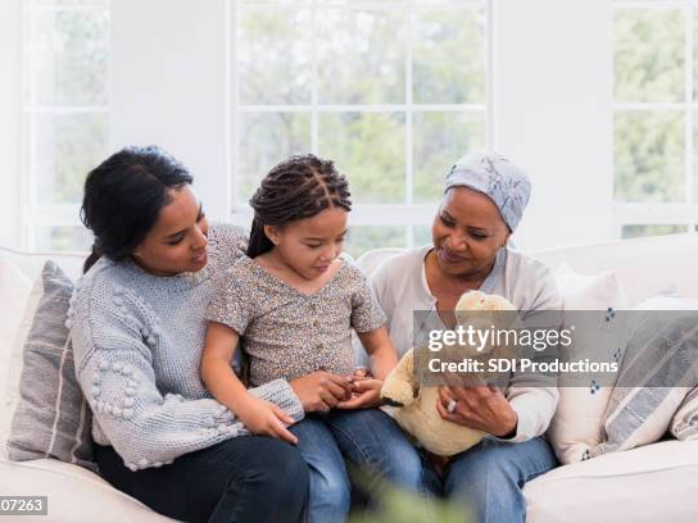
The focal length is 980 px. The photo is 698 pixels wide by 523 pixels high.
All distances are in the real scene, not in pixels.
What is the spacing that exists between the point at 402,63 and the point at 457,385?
2011 millimetres

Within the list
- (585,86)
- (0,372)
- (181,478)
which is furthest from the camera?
(585,86)

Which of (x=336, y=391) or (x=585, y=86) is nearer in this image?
(x=336, y=391)

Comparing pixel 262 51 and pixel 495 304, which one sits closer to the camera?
pixel 495 304

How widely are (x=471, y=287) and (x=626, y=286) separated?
53 cm

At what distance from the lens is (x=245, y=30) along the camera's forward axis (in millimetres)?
3751

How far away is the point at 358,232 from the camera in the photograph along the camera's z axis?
12.3ft

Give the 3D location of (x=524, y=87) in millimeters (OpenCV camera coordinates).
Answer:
(632, -627, 3553)

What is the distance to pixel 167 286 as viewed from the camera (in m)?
2.17

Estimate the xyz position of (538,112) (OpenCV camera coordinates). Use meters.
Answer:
(0.68, -0.54, 3.55)

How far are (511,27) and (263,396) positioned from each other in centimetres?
203

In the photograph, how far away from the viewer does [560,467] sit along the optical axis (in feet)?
7.16

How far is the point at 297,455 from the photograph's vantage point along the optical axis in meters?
1.92

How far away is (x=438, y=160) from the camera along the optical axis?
3.76 metres

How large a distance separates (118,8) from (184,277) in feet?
5.78

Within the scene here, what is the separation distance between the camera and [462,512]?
186 cm

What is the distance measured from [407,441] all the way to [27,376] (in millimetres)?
842

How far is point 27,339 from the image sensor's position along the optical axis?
86.4 inches

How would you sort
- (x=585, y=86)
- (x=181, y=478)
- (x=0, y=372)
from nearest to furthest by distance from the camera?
(x=181, y=478)
(x=0, y=372)
(x=585, y=86)

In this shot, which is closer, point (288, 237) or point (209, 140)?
point (288, 237)

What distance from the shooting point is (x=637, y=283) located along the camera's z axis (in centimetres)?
262

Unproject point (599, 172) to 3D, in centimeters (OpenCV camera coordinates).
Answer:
(91, -32, 356)

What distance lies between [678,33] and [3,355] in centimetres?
269
